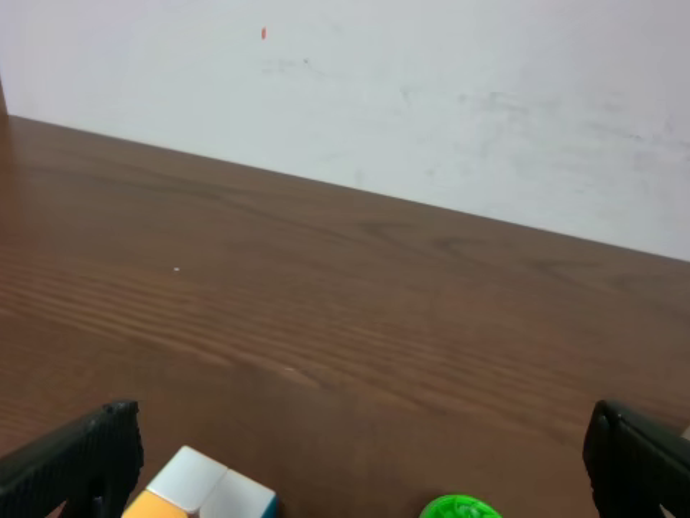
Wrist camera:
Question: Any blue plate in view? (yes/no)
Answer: No.

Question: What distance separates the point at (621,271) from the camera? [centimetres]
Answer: 54.6

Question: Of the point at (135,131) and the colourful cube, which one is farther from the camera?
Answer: point at (135,131)

